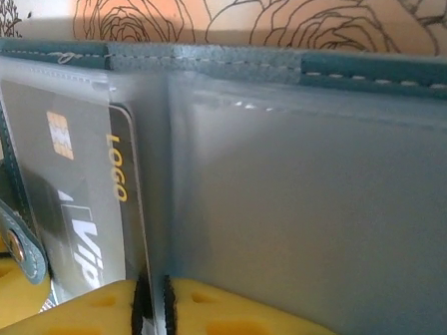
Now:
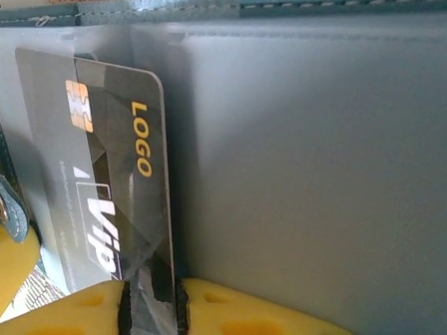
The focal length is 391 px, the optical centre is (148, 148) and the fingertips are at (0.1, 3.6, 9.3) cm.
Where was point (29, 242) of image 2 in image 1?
[44, 282]
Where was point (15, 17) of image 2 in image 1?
[34, 49]
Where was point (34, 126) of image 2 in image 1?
[55, 167]
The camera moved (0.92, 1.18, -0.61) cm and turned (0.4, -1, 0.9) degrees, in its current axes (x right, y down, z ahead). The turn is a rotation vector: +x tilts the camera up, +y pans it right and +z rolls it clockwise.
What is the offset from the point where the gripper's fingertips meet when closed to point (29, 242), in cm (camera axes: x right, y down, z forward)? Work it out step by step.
Same point in image 1: (44, 282)
Lens distortion: small
With the camera's turn undone = (44, 282) rotated by (-0.4, 1, -0.9) degrees = (53, 286)
Shift in y = 286 − 242 = 44 px
Pixels from centre = 286 − 148 = 138 px
Depth = (focal length × move down − pixels from centre × move ahead) ÷ shift = (391 × 1.18 − 138 × (-0.61)) ÷ 44 = (461.38 − (-84.18)) ÷ 44 = 545.56 ÷ 44 = 12.4 cm
Right of the camera = (x − centre x) × depth ÷ focal length = (29 − 148) × 12.4 ÷ 391 = -3.8 cm
Down from the camera = (y − centre y) × depth ÷ focal length = (242 − 148) × 12.4 ÷ 391 = 3.0 cm
Offset = (right, down, depth) − fingertips = (-3.8, 3.0, 12.4) − (0.1, 3.6, 9.3) = (-3.9, -0.6, 3.1) cm
Between the fingers? no
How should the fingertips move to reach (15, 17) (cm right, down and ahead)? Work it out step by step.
Same point in image 1: (34, 49)
Lens distortion: small
With the camera's turn undone = (34, 49) rotated by (-0.4, 1, -0.9) degrees = (40, 54)
Shift in y = 54 − 17 = 37 px
Pixels from centre = 54 − 148 = -94 px
Depth = (focal length × move down − pixels from centre × move ahead) ÷ shift = (391 × 1.18 − (-94) × (-0.61)) ÷ 37 = (461.38 − 57.34) ÷ 37 = 404.04 ÷ 37 = 10.9 cm
Right of the camera = (x − centre x) × depth ÷ focal length = (15 − 148) × 10.9 ÷ 391 = -3.7 cm
Down from the camera = (y − centre y) × depth ÷ focal length = (17 − 148) × 10.9 ÷ 391 = -3.7 cm
Offset = (right, down, depth) − fingertips = (-3.7, -3.7, 10.9) − (0.1, 3.6, 9.3) = (-3.8, -7.3, 1.6) cm
Between the fingers? no
